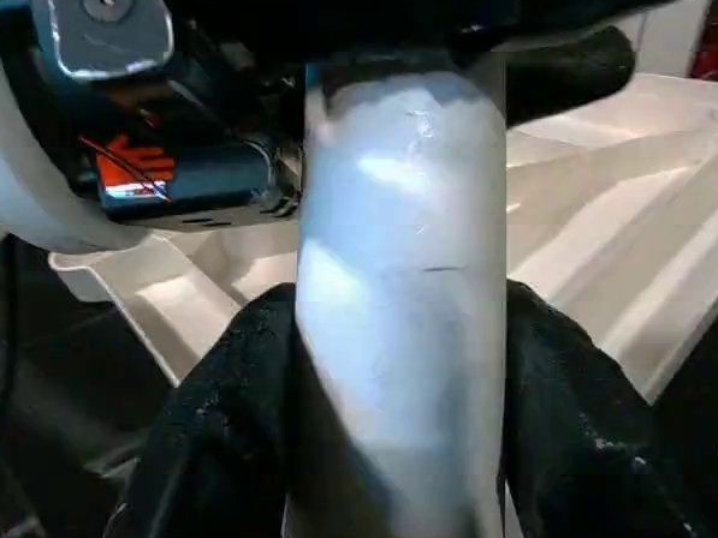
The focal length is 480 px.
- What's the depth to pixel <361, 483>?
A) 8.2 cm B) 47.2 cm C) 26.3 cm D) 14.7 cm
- A
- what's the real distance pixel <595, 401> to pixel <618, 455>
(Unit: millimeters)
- 8 mm
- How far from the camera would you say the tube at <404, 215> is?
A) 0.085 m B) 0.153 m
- A
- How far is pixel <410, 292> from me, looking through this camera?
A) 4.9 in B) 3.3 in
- B
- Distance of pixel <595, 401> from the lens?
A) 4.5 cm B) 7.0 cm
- B
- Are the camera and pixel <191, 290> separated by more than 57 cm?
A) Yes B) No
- B
